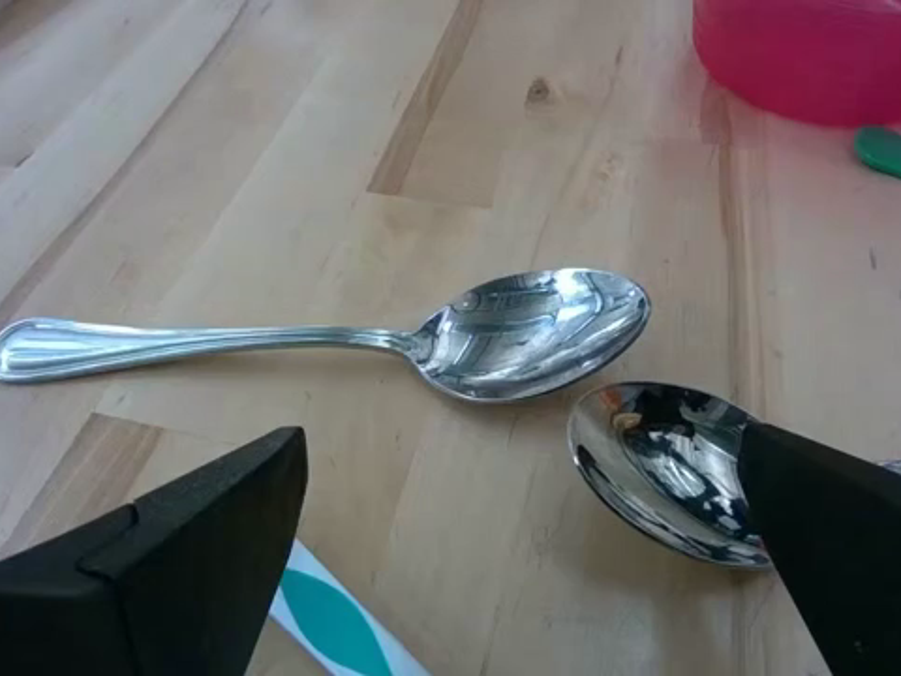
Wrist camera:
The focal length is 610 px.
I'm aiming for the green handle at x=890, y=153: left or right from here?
right
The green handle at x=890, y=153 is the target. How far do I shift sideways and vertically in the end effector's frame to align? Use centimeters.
13.4 centimeters to the right, 4.6 centimeters up
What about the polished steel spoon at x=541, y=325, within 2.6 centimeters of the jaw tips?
no
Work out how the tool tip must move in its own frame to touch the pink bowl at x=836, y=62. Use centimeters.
10.9 centimeters to the right, 7.4 centimeters up, 11.9 centimeters forward
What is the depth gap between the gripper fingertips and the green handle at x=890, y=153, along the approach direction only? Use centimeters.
12.0 centimeters
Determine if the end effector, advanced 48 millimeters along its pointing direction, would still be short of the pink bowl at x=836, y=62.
yes
